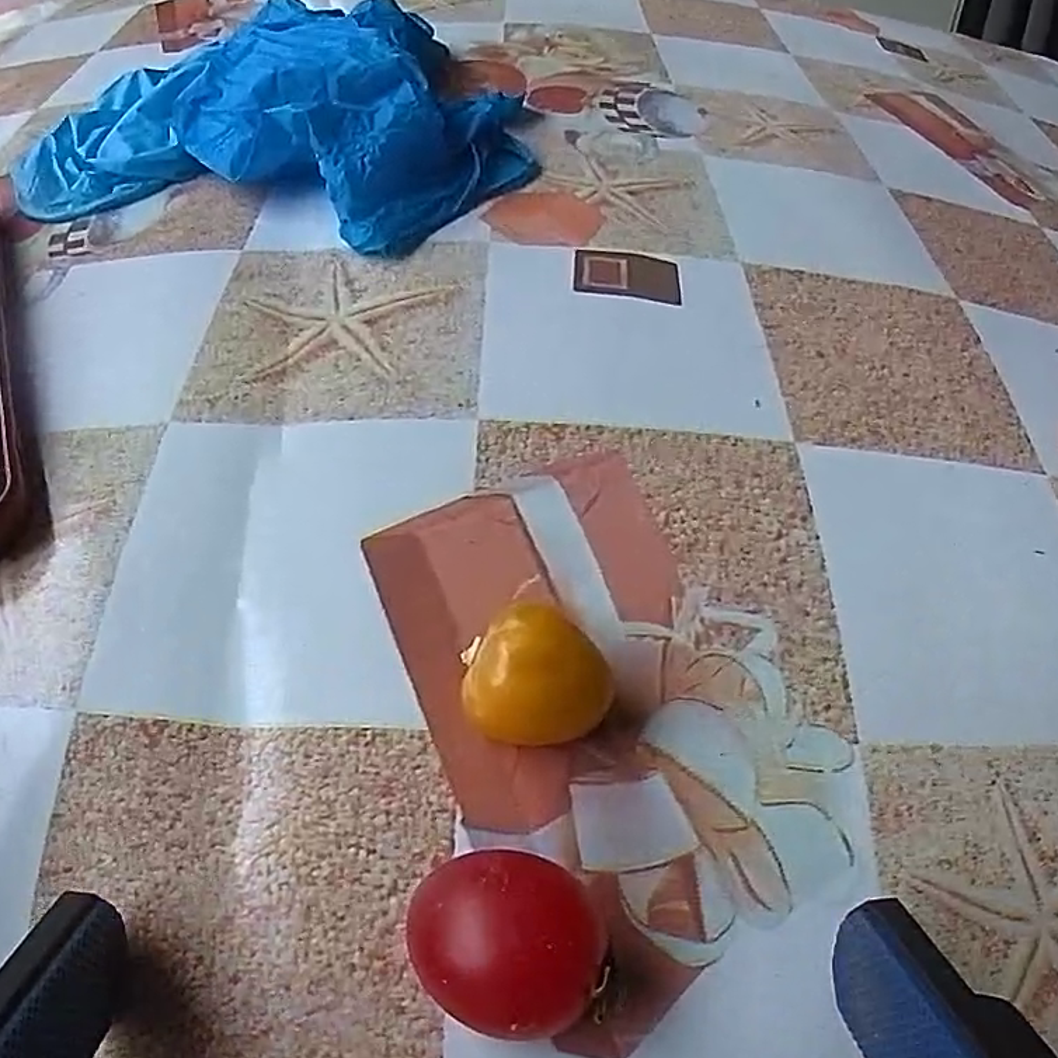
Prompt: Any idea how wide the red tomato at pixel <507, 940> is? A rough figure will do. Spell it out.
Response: two centimetres

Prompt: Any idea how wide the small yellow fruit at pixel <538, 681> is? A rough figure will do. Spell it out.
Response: two centimetres

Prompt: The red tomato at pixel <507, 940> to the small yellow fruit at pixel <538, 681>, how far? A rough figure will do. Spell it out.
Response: four centimetres

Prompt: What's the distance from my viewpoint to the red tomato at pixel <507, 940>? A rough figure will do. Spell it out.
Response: ten centimetres

